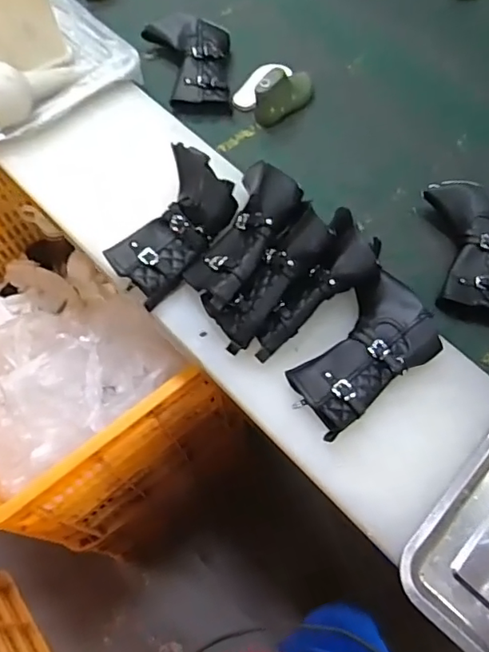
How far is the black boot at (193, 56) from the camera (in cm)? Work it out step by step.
Edges: (186, 13), (186, 110)
Physical span ~ 16.9 cm
Span in pixels = 110 - 13 = 97 px
Focal length ~ 540 px
Depth = focal length * physical span / span in pixels = 540 * 16.9 / 97 = 94.1 cm
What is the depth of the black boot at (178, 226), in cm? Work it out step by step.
Edges: (209, 158), (131, 283)
Physical span ~ 19.2 cm
Span in pixels = sqrt((209 - 131)**2 + (283 - 158)**2) = 147 px
Depth = focal length * physical span / span in pixels = 540 * 19.2 / 147 = 70.5 cm
